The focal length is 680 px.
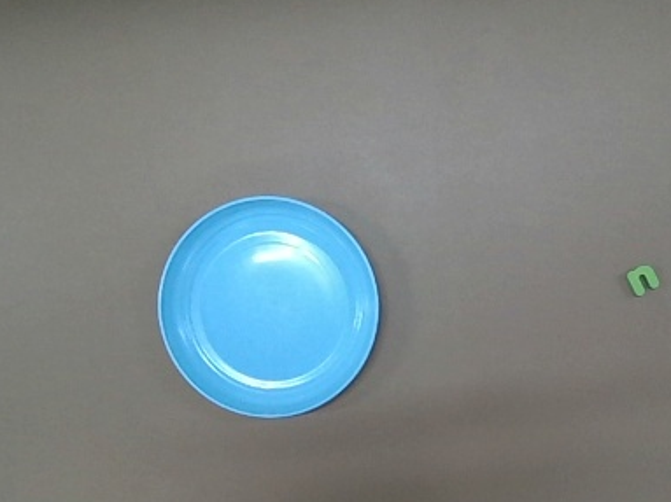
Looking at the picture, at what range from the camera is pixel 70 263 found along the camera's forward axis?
2.144ft

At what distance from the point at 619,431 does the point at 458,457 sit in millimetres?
149

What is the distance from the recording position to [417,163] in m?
0.619

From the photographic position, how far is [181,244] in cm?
61.7

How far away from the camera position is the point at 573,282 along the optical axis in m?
0.601

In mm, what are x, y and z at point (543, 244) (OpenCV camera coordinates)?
(189, -6, 605)

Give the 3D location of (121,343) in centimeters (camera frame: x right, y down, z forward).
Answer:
(-20.0, 8.8, 64.7)

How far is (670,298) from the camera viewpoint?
0.591 m

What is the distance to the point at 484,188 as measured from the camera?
61.2 centimetres

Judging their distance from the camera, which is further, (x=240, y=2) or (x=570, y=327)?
(x=240, y=2)

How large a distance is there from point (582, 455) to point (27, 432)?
525mm

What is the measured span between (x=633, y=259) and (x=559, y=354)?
10.8 centimetres

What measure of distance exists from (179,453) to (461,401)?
0.270m

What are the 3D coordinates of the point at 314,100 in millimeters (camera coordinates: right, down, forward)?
(-18, -136, 631)

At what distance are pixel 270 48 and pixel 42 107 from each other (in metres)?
0.220

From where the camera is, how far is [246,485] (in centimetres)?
63.1

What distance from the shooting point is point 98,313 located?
65.0cm

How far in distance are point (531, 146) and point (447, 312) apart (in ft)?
0.550

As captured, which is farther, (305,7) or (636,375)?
(305,7)

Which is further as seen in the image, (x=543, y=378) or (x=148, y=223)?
(x=148, y=223)

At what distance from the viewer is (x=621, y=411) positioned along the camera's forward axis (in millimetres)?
594
